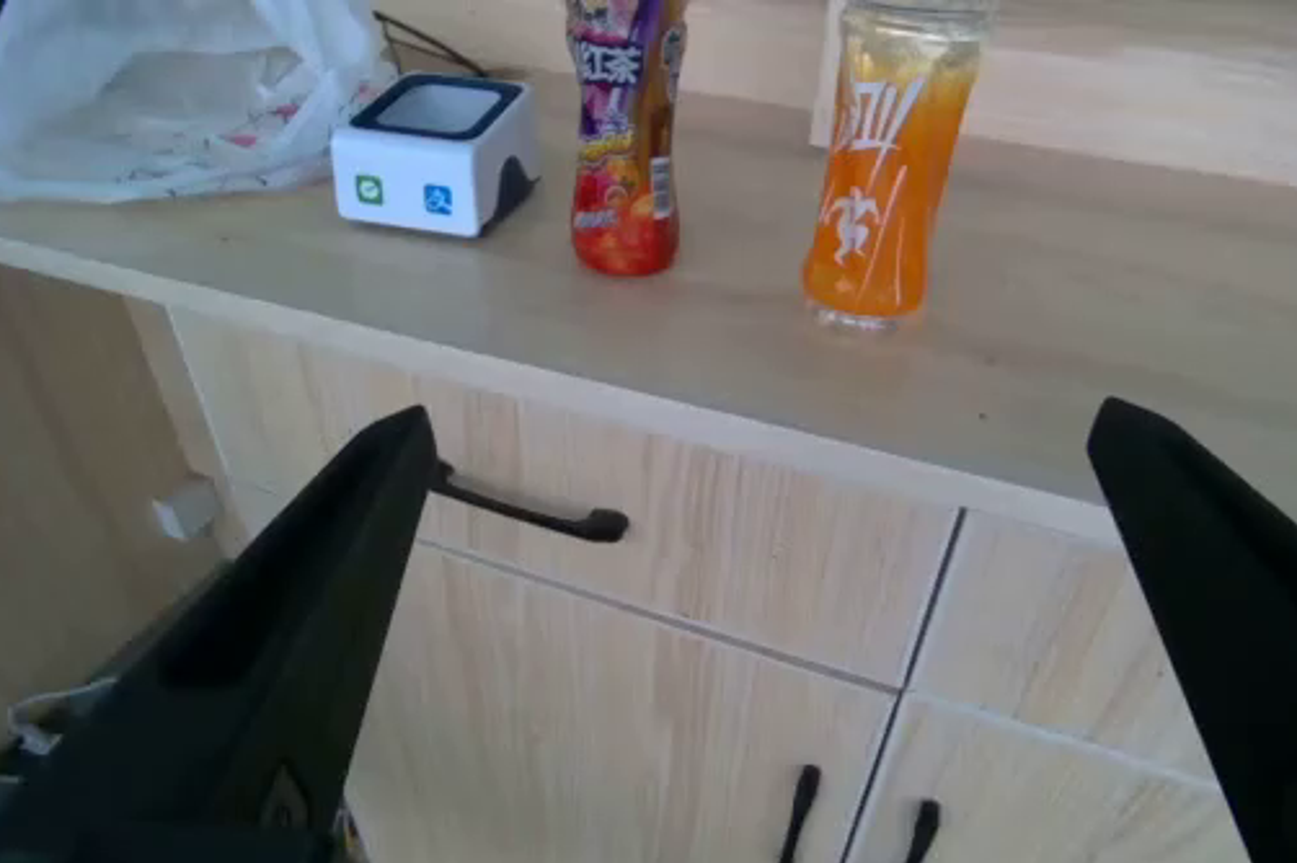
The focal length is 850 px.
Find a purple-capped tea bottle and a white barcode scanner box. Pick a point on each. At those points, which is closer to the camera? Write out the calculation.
Purple-capped tea bottle: at (621, 135), depth ≈ 44.6 cm
White barcode scanner box: at (430, 153), depth ≈ 50.2 cm
Compare the depths: 44.6 < 50.2
Closer: purple-capped tea bottle
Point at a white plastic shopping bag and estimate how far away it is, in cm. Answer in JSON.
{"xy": [133, 104], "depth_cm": 68.9}
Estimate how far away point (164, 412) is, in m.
1.364
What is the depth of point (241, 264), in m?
0.495
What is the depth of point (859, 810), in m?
0.558
